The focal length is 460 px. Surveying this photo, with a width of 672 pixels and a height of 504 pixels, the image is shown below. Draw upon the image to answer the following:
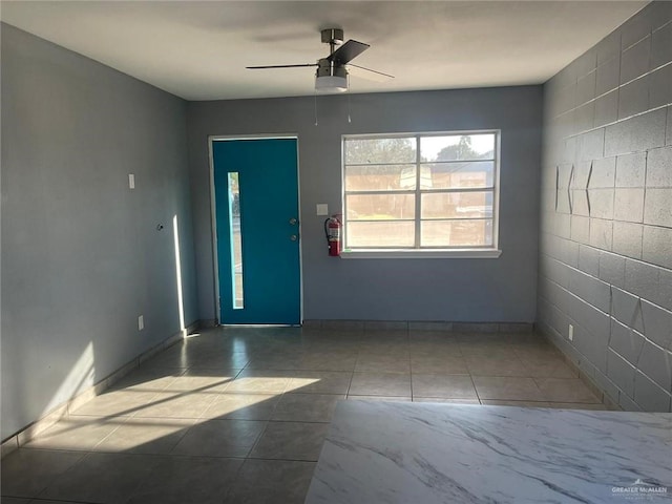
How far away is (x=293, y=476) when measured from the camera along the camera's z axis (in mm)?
2346

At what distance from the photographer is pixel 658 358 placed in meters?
2.44

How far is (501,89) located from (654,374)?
2952mm

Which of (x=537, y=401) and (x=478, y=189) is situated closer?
(x=537, y=401)

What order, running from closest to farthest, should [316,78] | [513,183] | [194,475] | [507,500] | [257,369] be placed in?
[507,500], [194,475], [316,78], [257,369], [513,183]

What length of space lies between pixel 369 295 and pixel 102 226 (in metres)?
2.60

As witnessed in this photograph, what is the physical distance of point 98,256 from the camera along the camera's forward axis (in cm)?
338

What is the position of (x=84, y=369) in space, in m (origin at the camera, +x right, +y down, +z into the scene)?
(-1.77, 0.82, 3.24)

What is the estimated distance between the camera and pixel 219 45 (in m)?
3.04

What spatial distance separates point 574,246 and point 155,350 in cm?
367

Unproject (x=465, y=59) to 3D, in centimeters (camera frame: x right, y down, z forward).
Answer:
(97, -144, 345)

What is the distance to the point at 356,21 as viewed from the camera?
8.75 ft

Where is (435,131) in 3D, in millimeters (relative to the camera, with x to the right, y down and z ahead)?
(986, -1194, 4570)

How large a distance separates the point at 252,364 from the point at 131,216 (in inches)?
62.7

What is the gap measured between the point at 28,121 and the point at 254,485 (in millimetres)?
2448

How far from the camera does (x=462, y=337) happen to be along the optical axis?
4555mm

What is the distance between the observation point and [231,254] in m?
4.99

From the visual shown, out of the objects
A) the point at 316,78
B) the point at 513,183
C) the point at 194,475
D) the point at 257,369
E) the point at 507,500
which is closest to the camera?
the point at 507,500

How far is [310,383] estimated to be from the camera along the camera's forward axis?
3.49 meters

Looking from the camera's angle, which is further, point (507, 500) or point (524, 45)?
point (524, 45)

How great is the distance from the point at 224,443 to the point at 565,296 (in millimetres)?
2897

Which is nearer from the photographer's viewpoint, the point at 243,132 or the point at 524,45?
the point at 524,45

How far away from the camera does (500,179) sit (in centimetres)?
452
